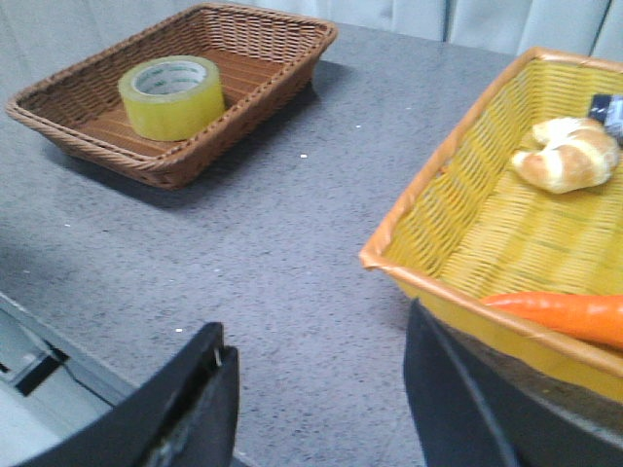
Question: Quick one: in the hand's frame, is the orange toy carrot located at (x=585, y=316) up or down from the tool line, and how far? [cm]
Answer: down: 9.5 centimeters

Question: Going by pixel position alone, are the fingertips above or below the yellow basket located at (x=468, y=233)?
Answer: below

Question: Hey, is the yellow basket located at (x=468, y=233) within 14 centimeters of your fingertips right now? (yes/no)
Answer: no

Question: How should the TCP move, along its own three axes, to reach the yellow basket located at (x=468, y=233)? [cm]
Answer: right: 13.3 centimeters, then down: 8.4 centimeters, then forward: 28.8 centimeters

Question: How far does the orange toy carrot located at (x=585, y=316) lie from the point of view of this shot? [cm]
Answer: 31.1 centimeters

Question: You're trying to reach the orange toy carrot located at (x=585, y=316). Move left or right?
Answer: right

